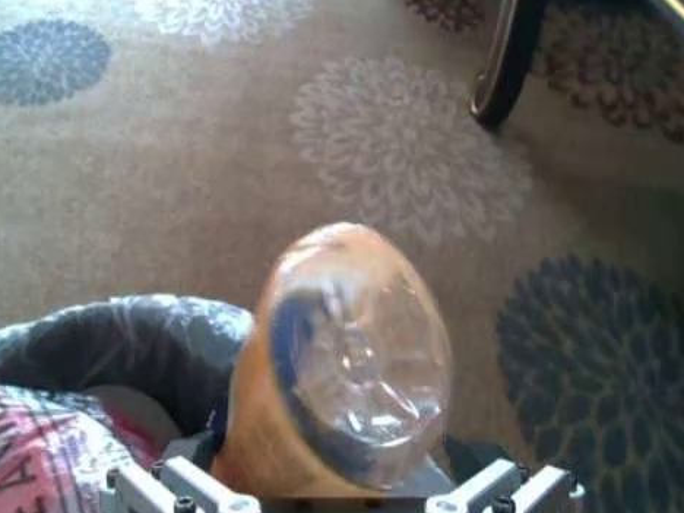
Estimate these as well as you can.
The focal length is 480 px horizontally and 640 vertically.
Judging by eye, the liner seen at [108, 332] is 246 millimeters from the camera.
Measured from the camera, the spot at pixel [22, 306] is 563 millimeters away.
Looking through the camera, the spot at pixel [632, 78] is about 1154 millimeters away.
